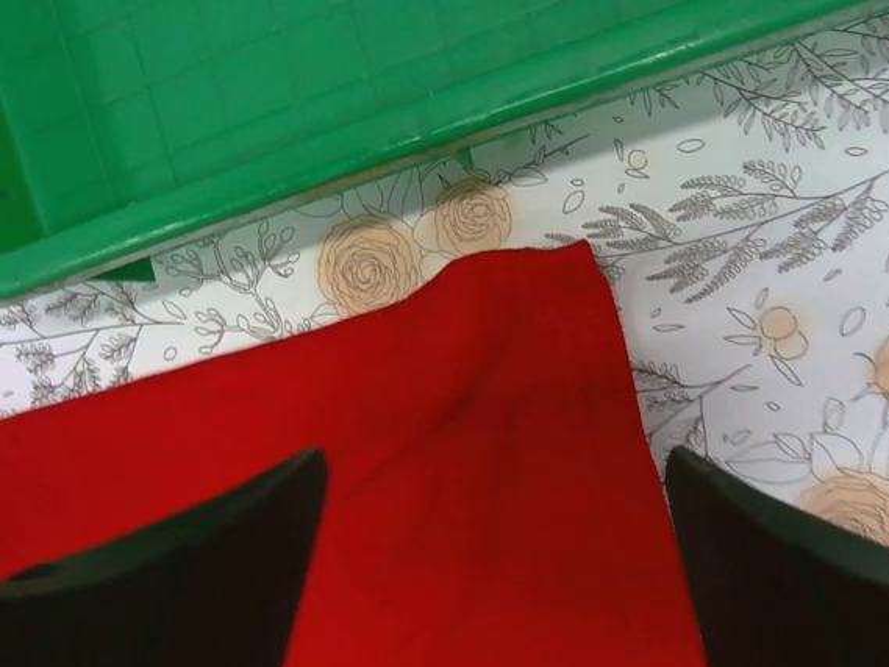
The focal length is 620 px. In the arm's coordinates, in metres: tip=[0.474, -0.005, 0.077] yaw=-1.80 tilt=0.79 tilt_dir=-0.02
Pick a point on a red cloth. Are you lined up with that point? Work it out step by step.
Red cloth: pixel (494, 602)
Spot straight below the gripper: (534, 419)
Offset right in the picture ≈ -0.015 m
Offset up in the picture ≈ -0.068 m
Picture right, in the arm's axes = (cos(yaw), sin(yaw)) = (cos(-1.80), sin(-1.80)) = (-0.227, -0.974)
Picture up, in the arm's axes = (-sin(yaw), cos(yaw)) = (0.974, -0.227)
Move = offset right × picture right + offset up × picture up = -0.015 × (-0.227, -0.974) + (-0.068) × (0.974, -0.227) = (-0.063, 0.030) m
Goal = tip + move = (0.474, -0.005) + (-0.063, 0.030) = (0.411, 0.025) m
Length of the move = √((-0.063)² + 0.030²) = 0.070 m
Lined up (within 0.02 m)? 0.070 ≥ 0.02, so no
